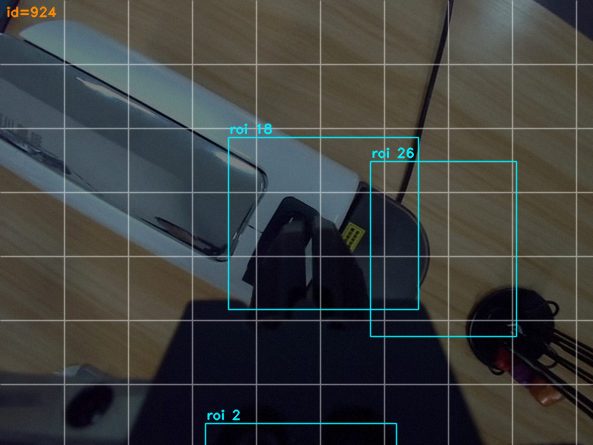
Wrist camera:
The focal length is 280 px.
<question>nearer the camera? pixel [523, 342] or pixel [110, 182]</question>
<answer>pixel [110, 182]</answer>
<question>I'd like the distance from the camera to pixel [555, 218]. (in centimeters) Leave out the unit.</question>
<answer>34.0</answer>
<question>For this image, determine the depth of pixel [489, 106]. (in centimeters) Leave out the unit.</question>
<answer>32.7</answer>
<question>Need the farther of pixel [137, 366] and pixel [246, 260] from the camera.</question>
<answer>pixel [137, 366]</answer>
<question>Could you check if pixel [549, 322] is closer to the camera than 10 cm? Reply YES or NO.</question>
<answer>NO</answer>
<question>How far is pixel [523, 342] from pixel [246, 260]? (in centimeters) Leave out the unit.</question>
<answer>36.7</answer>
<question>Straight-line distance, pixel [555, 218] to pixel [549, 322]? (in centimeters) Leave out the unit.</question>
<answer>13.2</answer>
